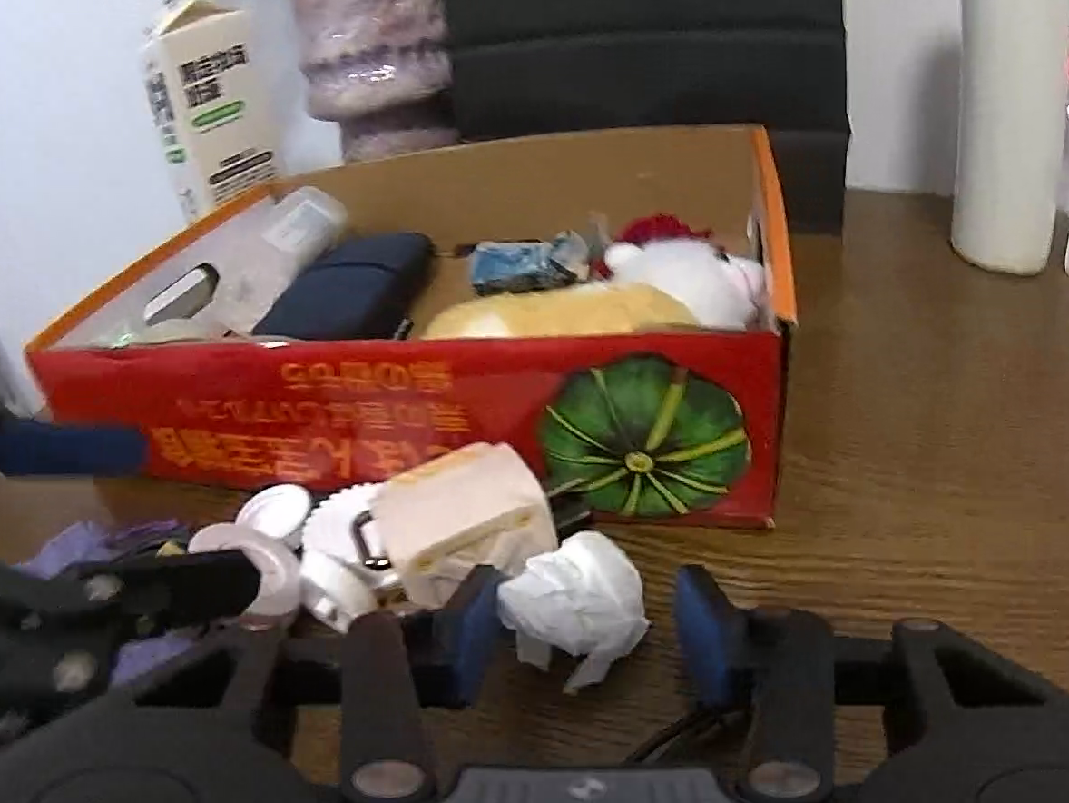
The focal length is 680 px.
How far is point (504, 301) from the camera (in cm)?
21.9
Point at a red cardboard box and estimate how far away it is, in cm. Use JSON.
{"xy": [407, 425], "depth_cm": 19.4}
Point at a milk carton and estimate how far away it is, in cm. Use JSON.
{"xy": [211, 103], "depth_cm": 37.8}
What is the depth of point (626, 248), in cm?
26.3
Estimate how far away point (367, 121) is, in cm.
43.6
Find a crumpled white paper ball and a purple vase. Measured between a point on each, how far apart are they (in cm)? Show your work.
Crumpled white paper ball: at (579, 602), depth ~ 15.6 cm
Purple vase: at (370, 30), depth ~ 38.6 cm
Gap in the image plane ~ 33.9 cm
Depth gap = 38.6 - 15.6 = 23.0 cm
Straight-line distance = sqrt(gap in the image plane**2 + depth gap**2) = sqrt(33.9**2 + 23.0**2) = 41.0 cm
